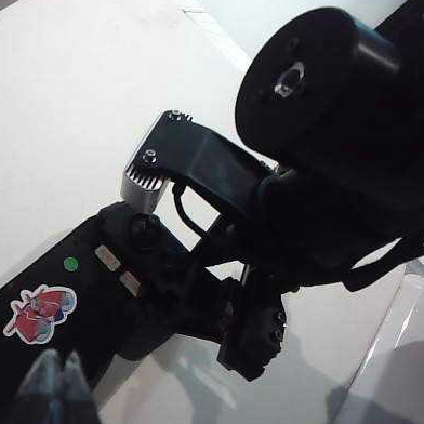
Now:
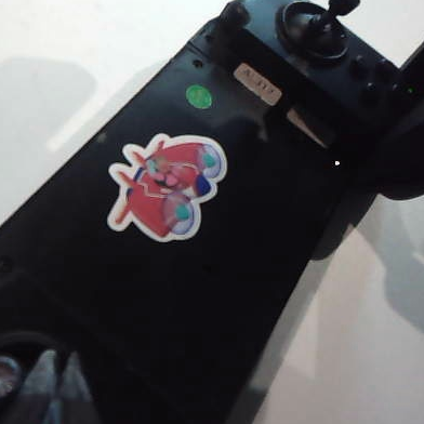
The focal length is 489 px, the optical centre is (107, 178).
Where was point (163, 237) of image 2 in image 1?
[31, 342]
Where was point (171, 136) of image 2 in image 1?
[49, 286]
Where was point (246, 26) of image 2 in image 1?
[104, 226]
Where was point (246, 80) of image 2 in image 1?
[101, 255]
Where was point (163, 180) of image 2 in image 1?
[38, 310]
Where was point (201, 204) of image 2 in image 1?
[55, 325]
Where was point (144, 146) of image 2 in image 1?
[32, 291]
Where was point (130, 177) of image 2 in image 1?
[20, 308]
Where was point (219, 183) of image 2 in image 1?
[68, 314]
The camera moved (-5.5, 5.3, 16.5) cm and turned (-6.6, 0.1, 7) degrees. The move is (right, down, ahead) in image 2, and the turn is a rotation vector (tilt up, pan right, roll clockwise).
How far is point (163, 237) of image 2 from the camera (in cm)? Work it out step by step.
In image 1: (31, 342)
Lens distortion: small
Corrected for the turn = (31, 342) rotated by (6.6, -0.1, -7) degrees = (49, 289)
Shift in x = 49 - 163 = -114 px
Pixels from centre = 49 - 107 = -58 px
Depth = (focal length * move right - pixels from centre * move ahead) / shift = (489 * (-5.5) - (-58) * 16.5) / (-114) = (-2689.5 - (-957)) / (-114) = -1732.5 / (-114) = 15.2 cm
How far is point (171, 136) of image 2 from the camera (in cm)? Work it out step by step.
In image 1: (49, 286)
Lens distortion: small
Corrected for the turn = (49, 286) rotated by (6.6, -0.1, -7) degrees = (59, 234)
Shift in x = 59 - 171 = -112 px
Pixels from centre = 59 - 107 = -48 px
Depth = (focal length * move right - pixels from centre * move ahead) / shift = (489 * (-5.5) - (-48) * 16.5) / (-112) = (-2689.5 - (-792)) / (-112) = -1897.5 / (-112) = 16.9 cm
